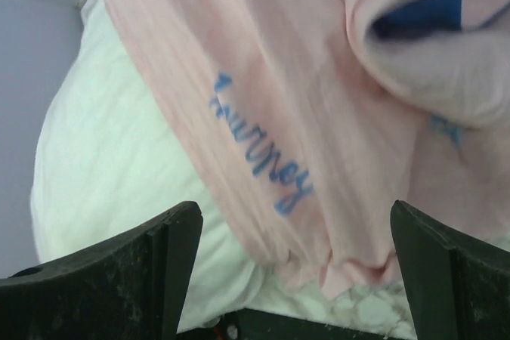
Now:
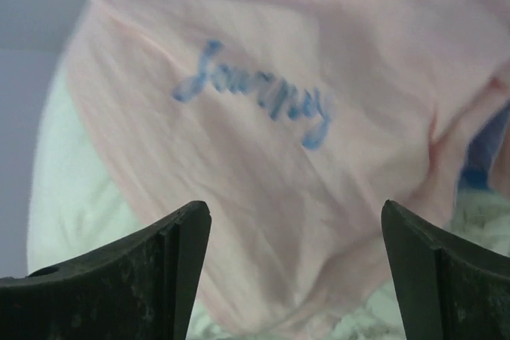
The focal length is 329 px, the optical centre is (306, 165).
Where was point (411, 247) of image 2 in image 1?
on the gripper
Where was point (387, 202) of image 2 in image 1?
on the gripper
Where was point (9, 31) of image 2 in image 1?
out of view
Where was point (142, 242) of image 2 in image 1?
on the gripper
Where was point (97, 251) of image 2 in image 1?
on the gripper
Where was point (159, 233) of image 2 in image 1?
on the gripper
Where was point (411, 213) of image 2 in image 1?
on the gripper
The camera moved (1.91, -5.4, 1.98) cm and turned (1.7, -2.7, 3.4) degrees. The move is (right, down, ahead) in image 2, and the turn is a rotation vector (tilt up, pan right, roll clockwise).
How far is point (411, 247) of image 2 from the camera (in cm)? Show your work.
Match in image 1: it moves with the camera, so can't triangulate
Estimated depth ~ 10.7 cm
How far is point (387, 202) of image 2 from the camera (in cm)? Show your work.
Match in image 1: it moves with the camera, so can't triangulate
Estimated depth ~ 14.0 cm
